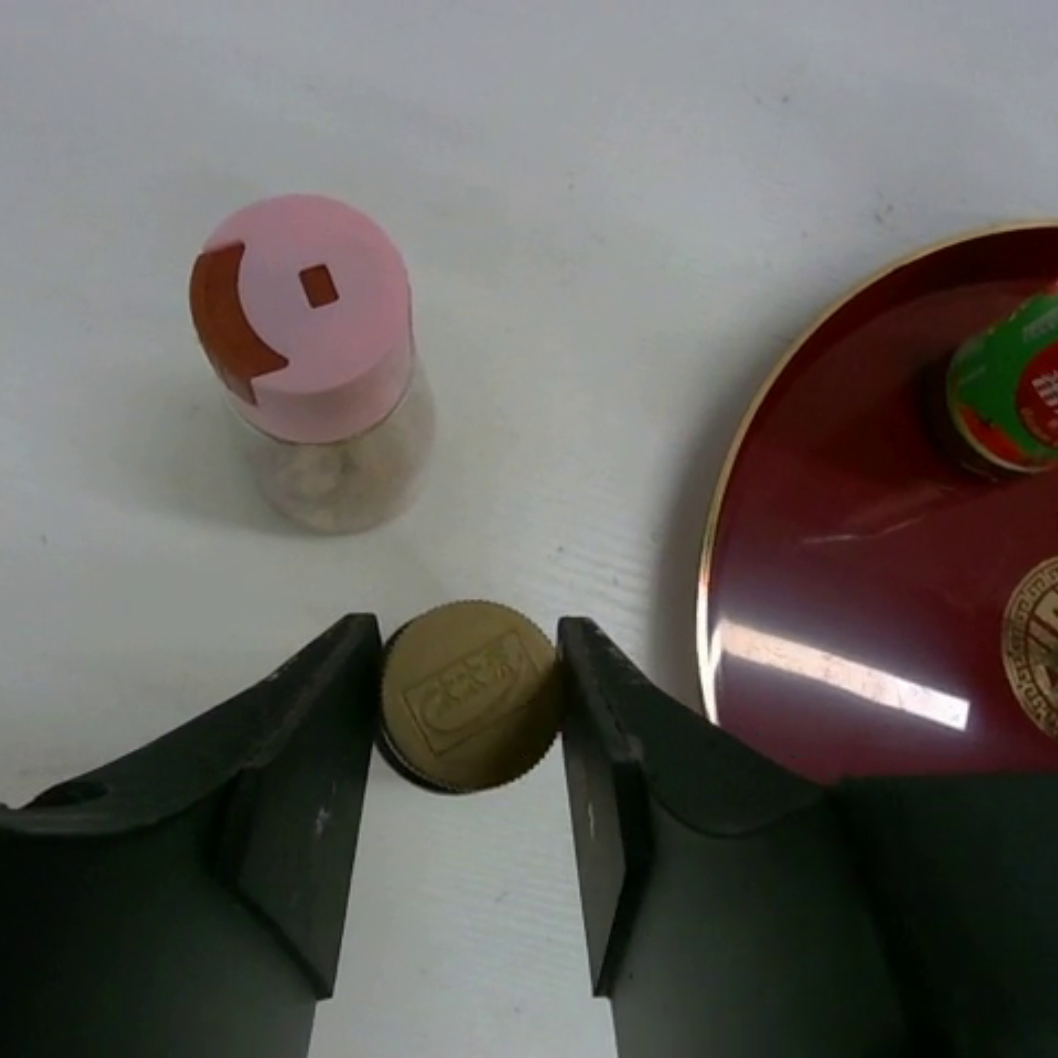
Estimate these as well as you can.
A straight line from the red tray located at (913,616) to the small bottle located at (300,292) would be 0.227 m long.
The true width of the small bottle located at (300,292) is 0.041 m.
From where the picture was taken, the red tray located at (913,616) is about 0.290 m away.
